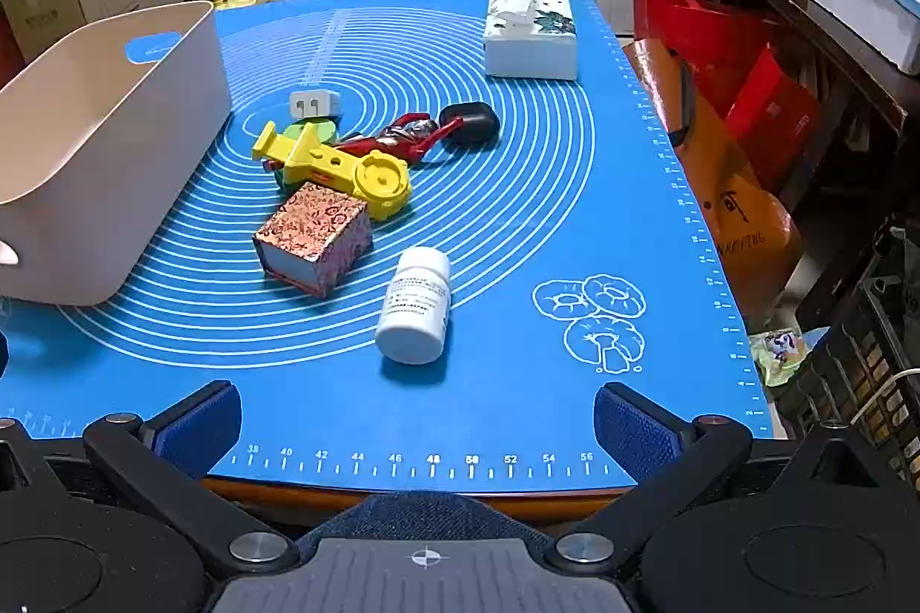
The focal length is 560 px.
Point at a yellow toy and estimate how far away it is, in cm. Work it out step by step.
Pixel: (376, 179)
Edges: (259, 135), (409, 199)
Apparent size = √((409 - 259)² + (199 - 135)²) = 163 px
True size ≈ 11.9 cm
Distance from the camera = focal length · true size / apparent size = 560 · 11.9 / 163 = 40.9 cm
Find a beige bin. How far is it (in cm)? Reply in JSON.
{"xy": [55, 185], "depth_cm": 27.6}
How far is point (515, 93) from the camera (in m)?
0.499
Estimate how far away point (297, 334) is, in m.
0.328
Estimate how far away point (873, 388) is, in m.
0.512
